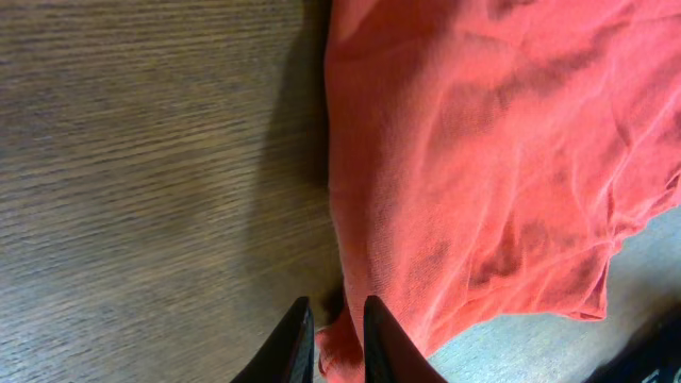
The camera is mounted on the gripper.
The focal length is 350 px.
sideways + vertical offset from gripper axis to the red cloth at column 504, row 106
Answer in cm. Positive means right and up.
[6.8, 4.1]
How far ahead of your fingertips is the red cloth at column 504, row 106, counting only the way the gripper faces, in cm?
7.2
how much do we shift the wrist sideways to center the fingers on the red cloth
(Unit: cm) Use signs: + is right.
6.8
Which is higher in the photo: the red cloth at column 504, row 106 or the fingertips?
the red cloth at column 504, row 106
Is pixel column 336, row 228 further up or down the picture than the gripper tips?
up
